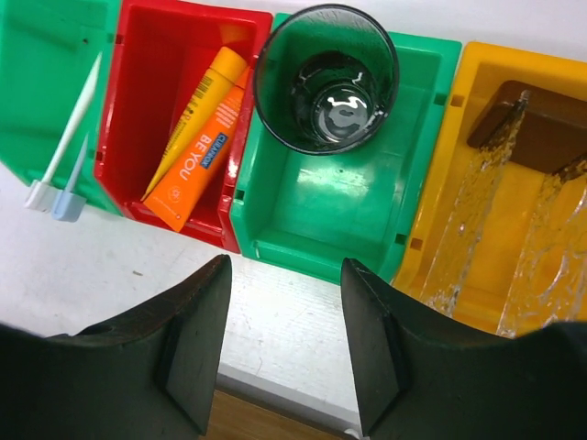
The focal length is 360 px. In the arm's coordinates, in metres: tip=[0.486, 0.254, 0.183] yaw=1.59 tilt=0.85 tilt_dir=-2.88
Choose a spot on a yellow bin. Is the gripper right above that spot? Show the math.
Yellow bin: at (488, 66)
Spot straight below the gripper: (338, 230)
Gap right in the image ≈ 0.097 m
Gap up in the image ≈ 0.104 m
Image right, in the arm's axes = (cos(yaw), sin(yaw)) = (cos(1.59), sin(1.59)) = (-0.019, 1.000)
Image up, in the arm's axes = (-sin(yaw), cos(yaw)) = (-1.000, -0.019)
Move = gap right · image right + gap up · image up = 0.097 · (-0.019, 1.000) + 0.104 · (-1.000, -0.019) = (-0.106, 0.095) m
Goal = tip + move = (0.486, 0.254) + (-0.106, 0.095) = (0.380, 0.349) m
Distance to move = √((-0.106)² + 0.095²) = 0.142 m
Lined up (within 0.02 m)? 0.142 ≥ 0.02, so no
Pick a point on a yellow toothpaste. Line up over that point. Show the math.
Yellow toothpaste: at (227, 66)
Spot straight below the gripper: (338, 230)
Gap right in the image ≈ -0.089 m
Gap up in the image ≈ 0.137 m
Image right, in the arm's axes = (cos(yaw), sin(yaw)) = (cos(1.59), sin(1.59)) = (-0.019, 1.000)
Image up, in the arm's axes = (-sin(yaw), cos(yaw)) = (-1.000, -0.019)
Move = gap right · image right + gap up · image up = -0.089 · (-0.019, 1.000) + 0.137 · (-1.000, -0.019) = (-0.135, -0.092) m
Goal = tip + move = (0.486, 0.254) + (-0.135, -0.092) = (0.351, 0.162) m
Distance to move = √((-0.135)² + (-0.092)²) = 0.163 m
Already lined up (within 0.02 m)? 0.163 ≥ 0.02, so no
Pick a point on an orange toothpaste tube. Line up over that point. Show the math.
Orange toothpaste tube: at (176, 194)
Spot straight below the gripper: (338, 230)
Gap right in the image ≈ -0.130 m
Gap up in the image ≈ 0.031 m
Image right, in the arm's axes = (cos(yaw), sin(yaw)) = (cos(1.59), sin(1.59)) = (-0.019, 1.000)
Image up, in the arm's axes = (-sin(yaw), cos(yaw)) = (-1.000, -0.019)
Move = gap right · image right + gap up · image up = -0.130 · (-0.019, 1.000) + 0.031 · (-1.000, -0.019) = (-0.029, -0.131) m
Goal = tip + move = (0.486, 0.254) + (-0.029, -0.131) = (0.457, 0.123) m
Distance to move = √((-0.029)² + (-0.131)²) = 0.134 m
Already lined up (within 0.02 m)? 0.134 ≥ 0.02, so no
